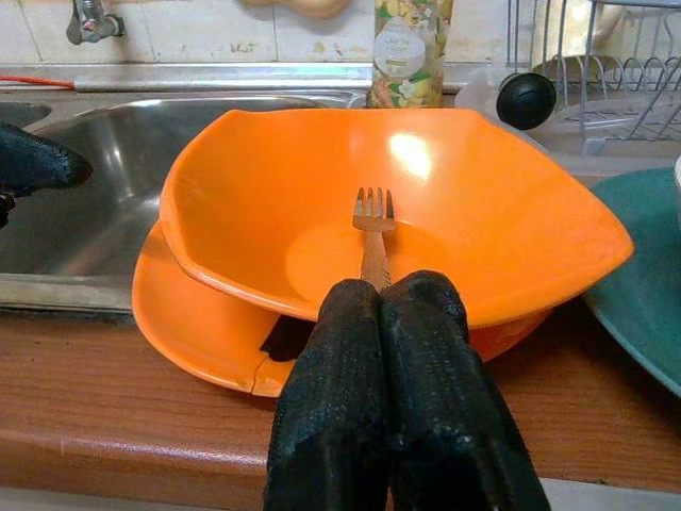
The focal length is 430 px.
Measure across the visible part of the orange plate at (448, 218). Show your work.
Physical span ≈ 17.6 cm
Endpoints: (161, 218), (615, 218)
Span in the image = 615 - 161 = 454 px
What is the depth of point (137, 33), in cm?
61.3
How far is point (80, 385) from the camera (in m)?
0.183
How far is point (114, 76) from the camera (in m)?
0.616
